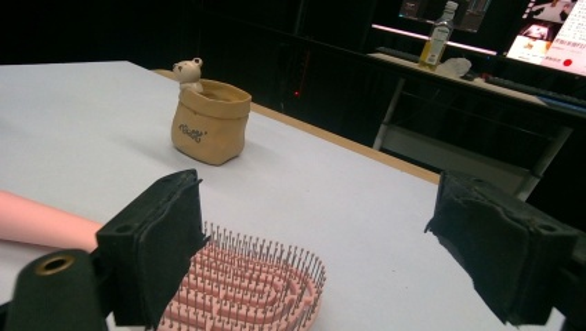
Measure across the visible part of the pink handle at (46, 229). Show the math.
Physical span ≈ 2.4 cm
Opposite edges: (43, 244), (51, 206)
Span in pixels = √((51 - 43)² + (244 - 206)²) = 39 px
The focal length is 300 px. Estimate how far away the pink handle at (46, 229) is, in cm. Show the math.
Distance = focal length × physical span / span in pixels = 300 × 2.4 / 39 = 18.5 cm
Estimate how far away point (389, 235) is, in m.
0.296
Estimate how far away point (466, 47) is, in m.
1.373
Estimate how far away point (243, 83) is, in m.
1.917
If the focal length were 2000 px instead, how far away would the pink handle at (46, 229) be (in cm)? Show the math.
Distance = focal length × physical span / span in pixels = 2000 × 2.4 / 39 = 123.1 cm
